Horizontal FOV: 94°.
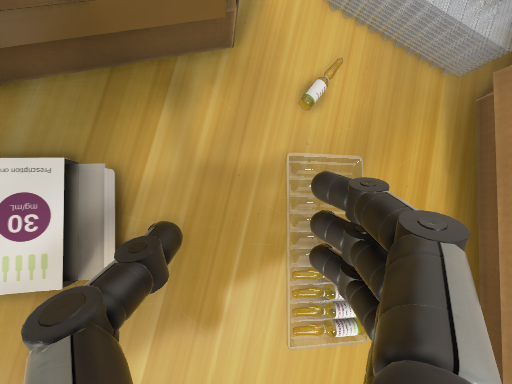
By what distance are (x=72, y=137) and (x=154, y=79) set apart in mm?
67

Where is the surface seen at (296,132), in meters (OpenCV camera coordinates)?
(0.031, -0.046, 0.185)

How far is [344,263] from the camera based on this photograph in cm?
12.5

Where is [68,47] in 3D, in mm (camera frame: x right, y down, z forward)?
(-110, -84, 140)

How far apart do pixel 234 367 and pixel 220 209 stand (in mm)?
108

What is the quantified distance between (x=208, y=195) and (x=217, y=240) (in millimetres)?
32

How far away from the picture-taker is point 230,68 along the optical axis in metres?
0.181

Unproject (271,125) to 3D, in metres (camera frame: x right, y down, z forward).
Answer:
(0.012, -0.051, 0.182)

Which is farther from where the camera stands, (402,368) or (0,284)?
(0,284)

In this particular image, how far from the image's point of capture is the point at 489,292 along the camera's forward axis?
0.195 m

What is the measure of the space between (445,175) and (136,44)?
0.257 metres

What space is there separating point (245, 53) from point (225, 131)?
64 millimetres

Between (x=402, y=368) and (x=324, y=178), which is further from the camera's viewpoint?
(x=324, y=178)

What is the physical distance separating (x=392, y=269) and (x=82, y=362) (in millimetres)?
83

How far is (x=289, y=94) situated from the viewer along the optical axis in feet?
0.614

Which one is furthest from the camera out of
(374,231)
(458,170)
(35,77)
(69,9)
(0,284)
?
(458,170)

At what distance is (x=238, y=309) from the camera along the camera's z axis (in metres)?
0.167

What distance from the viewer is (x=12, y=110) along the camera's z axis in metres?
0.153

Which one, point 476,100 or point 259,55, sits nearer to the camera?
point 259,55

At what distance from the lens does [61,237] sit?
0.138 m

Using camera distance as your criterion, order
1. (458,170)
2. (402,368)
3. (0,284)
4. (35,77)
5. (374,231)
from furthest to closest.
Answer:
(458,170) → (35,77) → (0,284) → (374,231) → (402,368)

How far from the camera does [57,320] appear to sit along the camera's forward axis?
0.239ft

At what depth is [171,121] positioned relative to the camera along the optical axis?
17.0 centimetres
